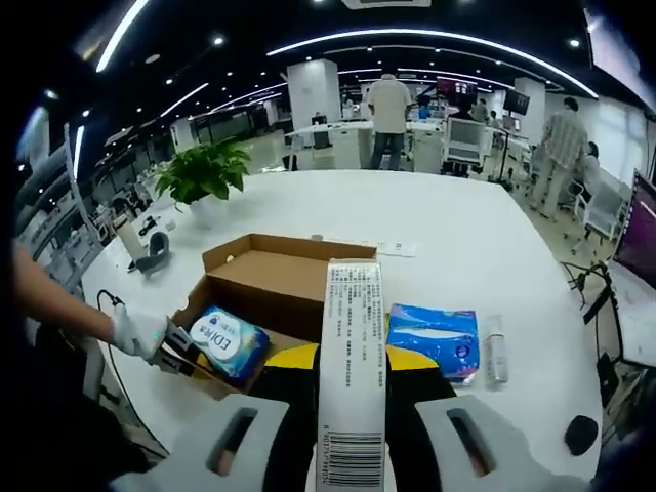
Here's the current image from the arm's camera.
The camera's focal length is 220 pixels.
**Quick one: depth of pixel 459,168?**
237.4 centimeters.

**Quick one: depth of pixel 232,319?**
30.2 centimeters.

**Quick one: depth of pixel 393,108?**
212.4 centimeters.

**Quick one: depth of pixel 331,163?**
368.4 centimeters.

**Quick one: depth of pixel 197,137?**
429.2 centimeters.

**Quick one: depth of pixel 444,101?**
229.8 centimeters.

